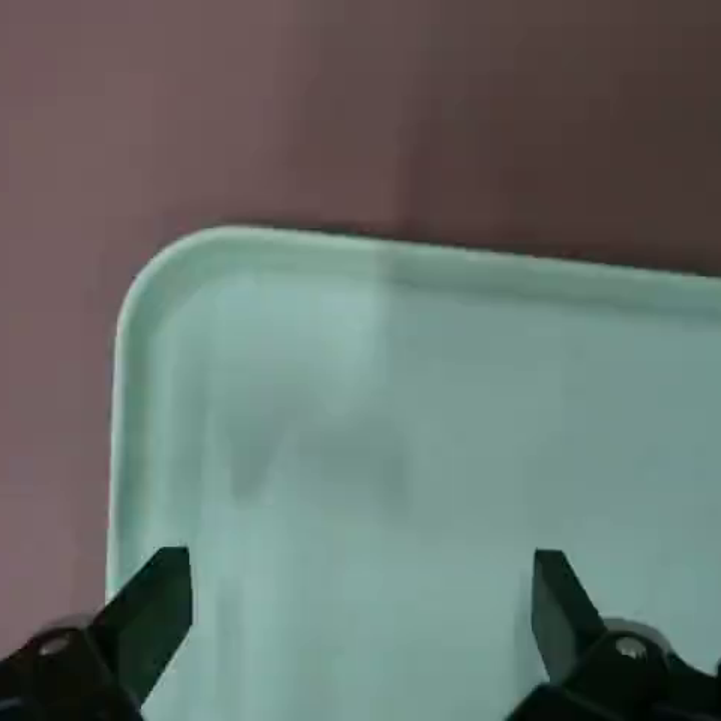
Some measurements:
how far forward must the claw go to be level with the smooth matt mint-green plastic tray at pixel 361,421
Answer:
Roughly 2.7 centimetres.
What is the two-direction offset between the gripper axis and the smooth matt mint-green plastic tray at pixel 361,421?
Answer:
Left by 0.3 centimetres, then up by 3.1 centimetres.
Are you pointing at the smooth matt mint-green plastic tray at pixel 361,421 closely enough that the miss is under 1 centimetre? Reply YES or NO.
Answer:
NO
